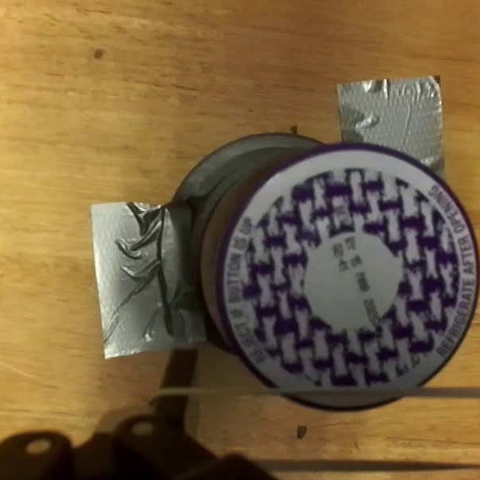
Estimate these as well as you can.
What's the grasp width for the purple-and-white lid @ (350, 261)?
6.3cm.
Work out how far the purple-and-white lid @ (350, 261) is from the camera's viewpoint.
13.9cm.
